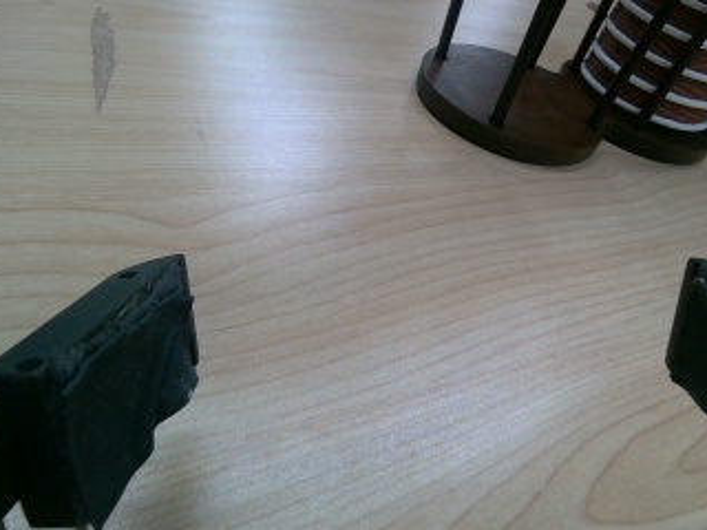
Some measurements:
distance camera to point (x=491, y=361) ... 141 mm
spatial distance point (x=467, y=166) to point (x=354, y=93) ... 69 mm
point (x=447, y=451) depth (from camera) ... 118 mm
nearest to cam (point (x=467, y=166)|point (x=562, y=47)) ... point (x=467, y=166)
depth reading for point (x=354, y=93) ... 236 mm
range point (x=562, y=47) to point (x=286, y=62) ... 247 mm
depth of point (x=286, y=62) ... 243 mm
